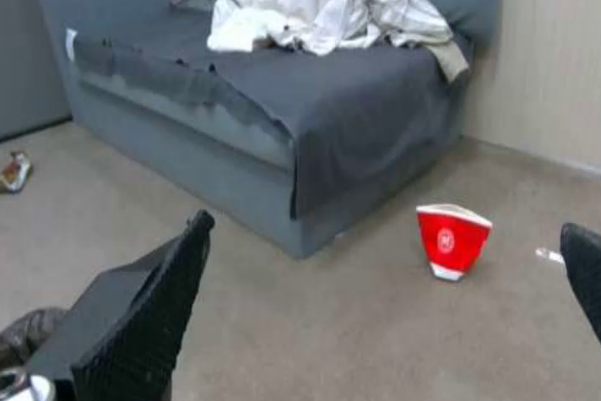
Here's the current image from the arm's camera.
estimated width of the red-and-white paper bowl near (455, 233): 4.9 inches
